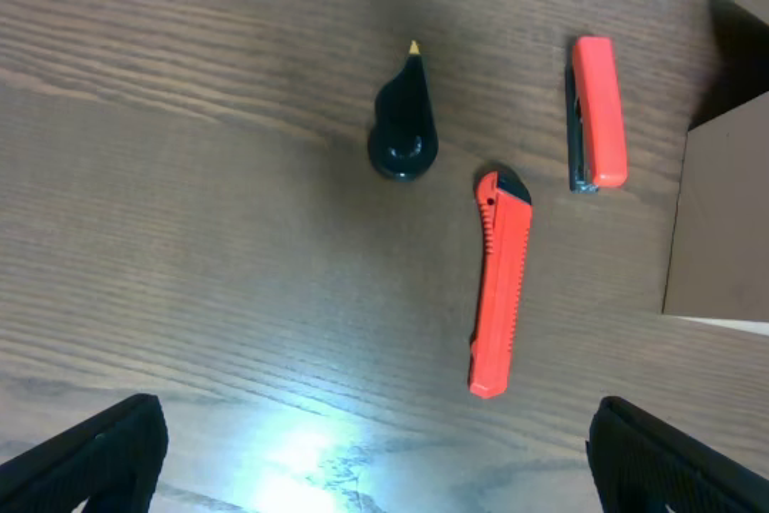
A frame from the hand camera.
**To end up at the red cutter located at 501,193, should the box located at 742,284 be nudged left or right?**
Left

**To be placed on the red cutter, does the box located at 742,284 have to go down or up in the frame?**
Up

**Would a 4 in advance of the gripper leave its fingertips short of the spot where they're even with the red cutter?**
Yes

**Will moving the gripper forward by 4 in undershoot the box located at 742,284 at the fingertips?**
Yes

